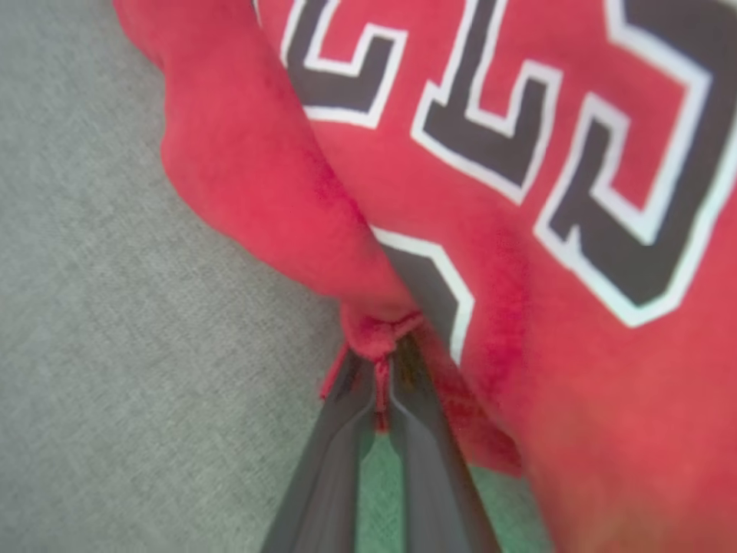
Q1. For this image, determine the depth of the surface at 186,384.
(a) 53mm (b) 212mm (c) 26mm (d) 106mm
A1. d

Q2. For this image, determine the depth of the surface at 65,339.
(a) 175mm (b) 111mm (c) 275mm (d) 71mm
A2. b

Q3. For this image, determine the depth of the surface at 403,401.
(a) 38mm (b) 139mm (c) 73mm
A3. c

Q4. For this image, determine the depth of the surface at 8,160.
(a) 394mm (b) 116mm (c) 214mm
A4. b

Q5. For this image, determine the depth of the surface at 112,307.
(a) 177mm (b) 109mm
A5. b

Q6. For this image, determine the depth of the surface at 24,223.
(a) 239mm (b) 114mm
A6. b

